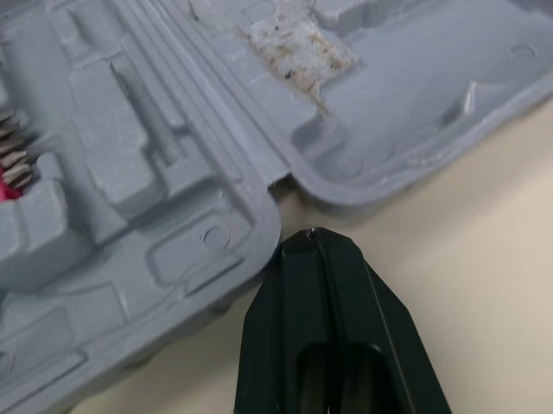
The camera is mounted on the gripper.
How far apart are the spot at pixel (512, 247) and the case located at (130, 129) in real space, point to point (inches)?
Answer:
4.9 inches
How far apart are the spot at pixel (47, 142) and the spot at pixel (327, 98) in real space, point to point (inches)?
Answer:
4.2 inches
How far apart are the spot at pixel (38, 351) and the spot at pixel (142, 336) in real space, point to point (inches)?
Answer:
1.7 inches
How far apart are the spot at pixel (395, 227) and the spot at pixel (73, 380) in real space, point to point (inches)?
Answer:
3.6 inches
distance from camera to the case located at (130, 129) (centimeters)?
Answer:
11.2 centimeters
